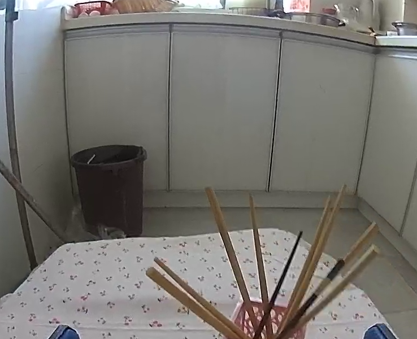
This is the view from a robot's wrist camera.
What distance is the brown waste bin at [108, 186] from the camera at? 107.0 centimetres.
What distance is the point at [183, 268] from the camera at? 57.0 centimetres.
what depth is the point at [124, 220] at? 112.8 centimetres.
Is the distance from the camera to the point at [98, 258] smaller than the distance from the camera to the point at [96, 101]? Yes.
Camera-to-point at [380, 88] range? 124.8 centimetres.
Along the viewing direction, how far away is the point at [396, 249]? 115.9 centimetres.
